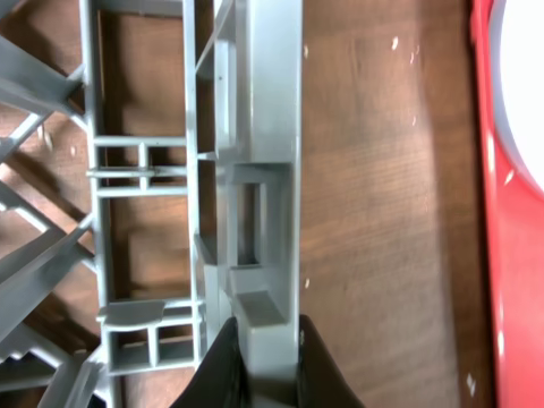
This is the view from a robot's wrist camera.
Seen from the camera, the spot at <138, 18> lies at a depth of 14.8 cm.
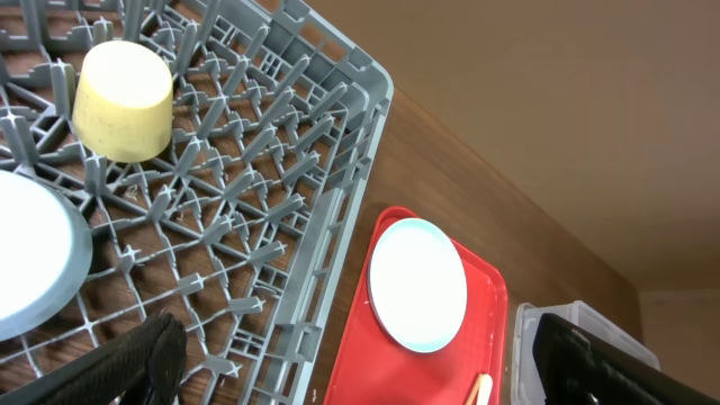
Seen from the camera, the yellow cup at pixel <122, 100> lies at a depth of 26.1 cm.
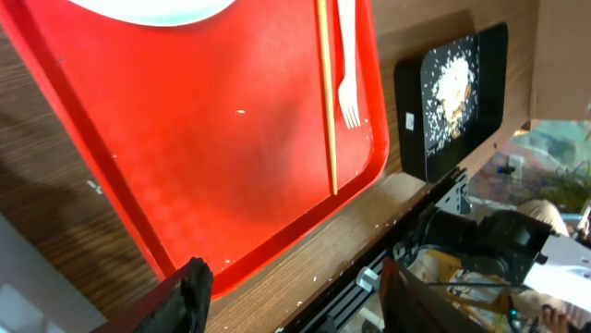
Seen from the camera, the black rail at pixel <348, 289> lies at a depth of 39.5 cm.
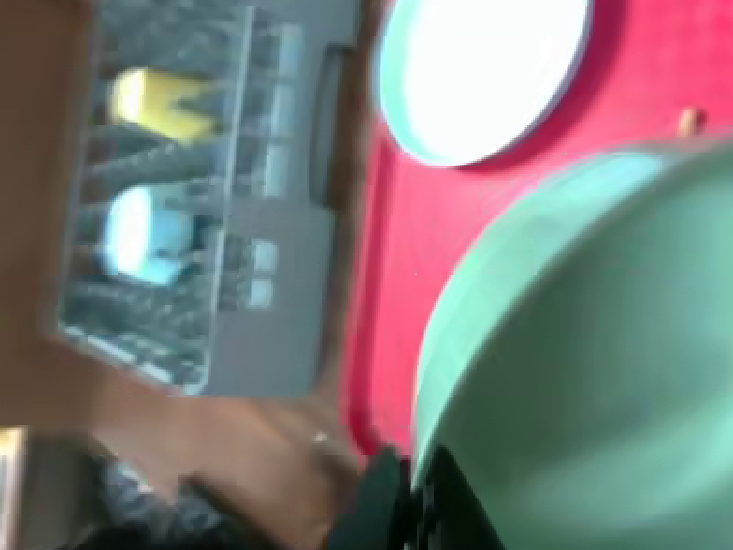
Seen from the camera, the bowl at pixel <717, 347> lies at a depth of 12.6 cm.
